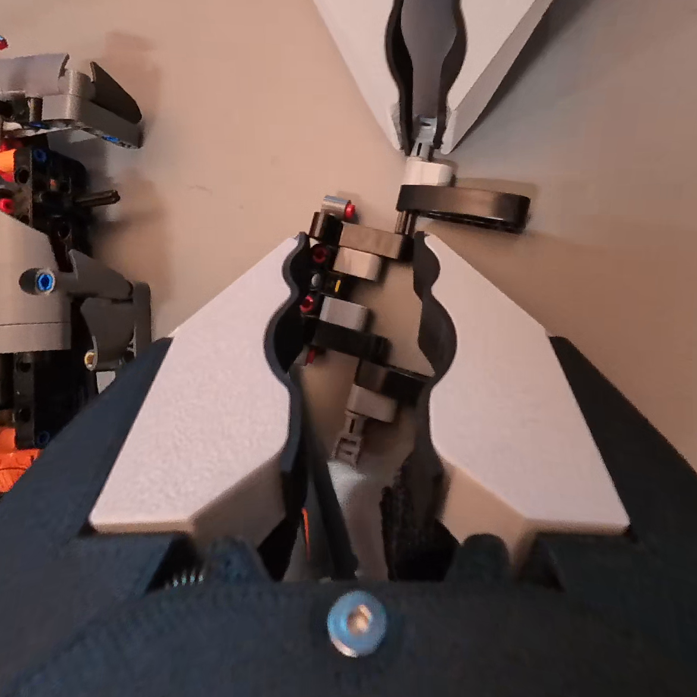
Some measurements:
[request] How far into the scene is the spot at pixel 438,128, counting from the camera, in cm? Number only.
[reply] 13.5
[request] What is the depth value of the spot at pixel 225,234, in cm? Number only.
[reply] 16.9
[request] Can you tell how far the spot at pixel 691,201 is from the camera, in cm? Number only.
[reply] 12.8
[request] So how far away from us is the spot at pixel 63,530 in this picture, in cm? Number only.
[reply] 6.6
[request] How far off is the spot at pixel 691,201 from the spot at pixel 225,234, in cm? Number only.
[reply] 14.7
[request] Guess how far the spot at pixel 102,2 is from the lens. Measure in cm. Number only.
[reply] 18.0
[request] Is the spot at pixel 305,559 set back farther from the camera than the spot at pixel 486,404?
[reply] Yes.
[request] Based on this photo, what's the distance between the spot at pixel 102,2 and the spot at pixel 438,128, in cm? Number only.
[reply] 15.4
